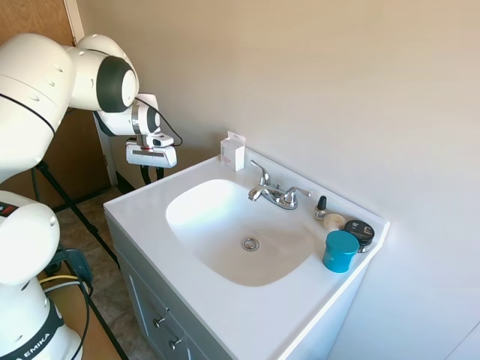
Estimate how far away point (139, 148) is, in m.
1.06
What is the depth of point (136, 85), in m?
0.71
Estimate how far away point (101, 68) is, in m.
0.50
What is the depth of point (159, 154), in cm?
103.7
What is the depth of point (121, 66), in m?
0.52
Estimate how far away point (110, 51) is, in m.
0.59
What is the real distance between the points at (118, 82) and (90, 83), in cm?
4.6
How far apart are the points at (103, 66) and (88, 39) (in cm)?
13.5
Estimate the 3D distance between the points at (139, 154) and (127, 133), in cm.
14.8
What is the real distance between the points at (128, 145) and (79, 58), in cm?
59.3
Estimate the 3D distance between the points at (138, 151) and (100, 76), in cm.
58.8
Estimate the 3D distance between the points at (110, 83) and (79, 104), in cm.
7.9
